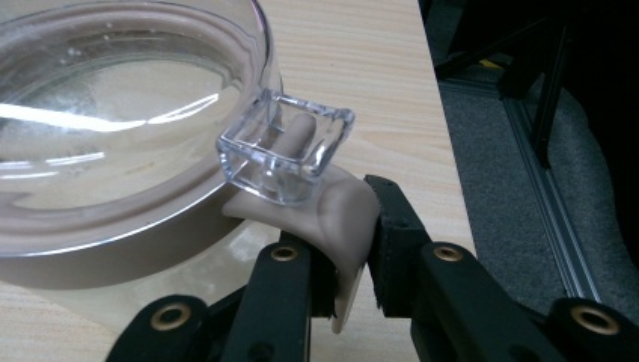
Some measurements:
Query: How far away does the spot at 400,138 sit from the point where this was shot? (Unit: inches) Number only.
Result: 8.1
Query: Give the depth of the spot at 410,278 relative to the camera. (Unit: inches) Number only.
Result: 3.0
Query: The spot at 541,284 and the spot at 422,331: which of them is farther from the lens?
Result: spot at 541,284
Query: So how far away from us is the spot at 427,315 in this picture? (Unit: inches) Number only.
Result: 2.7
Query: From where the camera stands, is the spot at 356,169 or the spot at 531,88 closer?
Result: spot at 356,169
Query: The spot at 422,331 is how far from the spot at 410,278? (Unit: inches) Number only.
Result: 0.4
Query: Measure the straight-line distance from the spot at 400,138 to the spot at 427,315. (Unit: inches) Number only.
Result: 6.0
